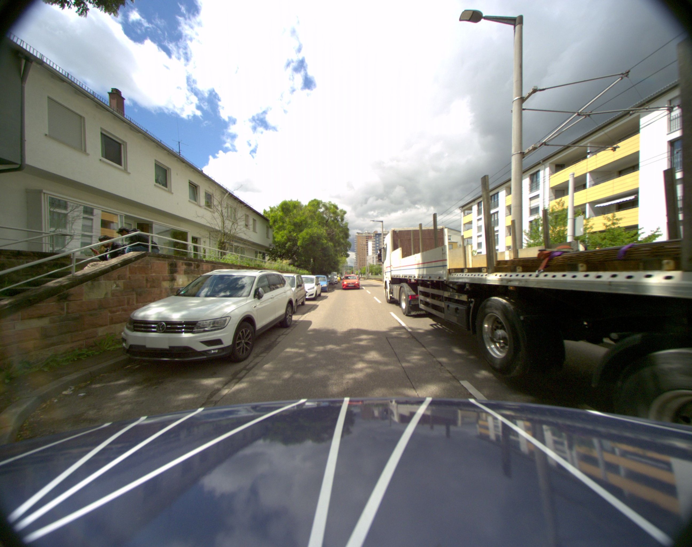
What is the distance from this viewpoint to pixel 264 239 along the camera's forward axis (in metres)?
28.0

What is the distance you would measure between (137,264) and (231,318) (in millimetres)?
2831

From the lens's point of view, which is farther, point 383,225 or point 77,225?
point 383,225

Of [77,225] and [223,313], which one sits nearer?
[223,313]

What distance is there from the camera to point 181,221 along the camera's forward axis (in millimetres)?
14312

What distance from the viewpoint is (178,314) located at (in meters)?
4.05

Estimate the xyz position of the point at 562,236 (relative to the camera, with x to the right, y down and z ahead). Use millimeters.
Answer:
(4196, -771, 4737)

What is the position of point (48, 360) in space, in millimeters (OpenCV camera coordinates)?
(-4481, 1265, 3647)

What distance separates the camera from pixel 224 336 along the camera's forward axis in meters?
3.84

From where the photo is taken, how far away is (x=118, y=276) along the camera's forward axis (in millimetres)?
4738

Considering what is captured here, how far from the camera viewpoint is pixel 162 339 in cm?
355

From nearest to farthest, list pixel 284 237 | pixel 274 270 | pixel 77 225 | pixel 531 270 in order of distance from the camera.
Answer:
pixel 531 270
pixel 77 225
pixel 274 270
pixel 284 237

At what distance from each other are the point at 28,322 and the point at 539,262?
9.17 metres

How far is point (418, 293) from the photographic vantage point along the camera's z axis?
7.80 meters

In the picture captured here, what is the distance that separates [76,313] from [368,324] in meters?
6.77

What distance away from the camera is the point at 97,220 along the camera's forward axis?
10251mm

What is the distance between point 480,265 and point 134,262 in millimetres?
9310

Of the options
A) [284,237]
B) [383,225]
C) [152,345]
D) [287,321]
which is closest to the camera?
[152,345]

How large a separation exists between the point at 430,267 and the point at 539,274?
2.53 metres

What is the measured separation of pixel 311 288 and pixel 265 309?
8.66 metres

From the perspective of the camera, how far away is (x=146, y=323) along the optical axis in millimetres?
3740

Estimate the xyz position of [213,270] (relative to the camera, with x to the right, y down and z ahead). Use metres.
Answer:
(-4.39, -0.18, 8.00)

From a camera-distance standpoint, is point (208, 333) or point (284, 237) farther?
point (284, 237)
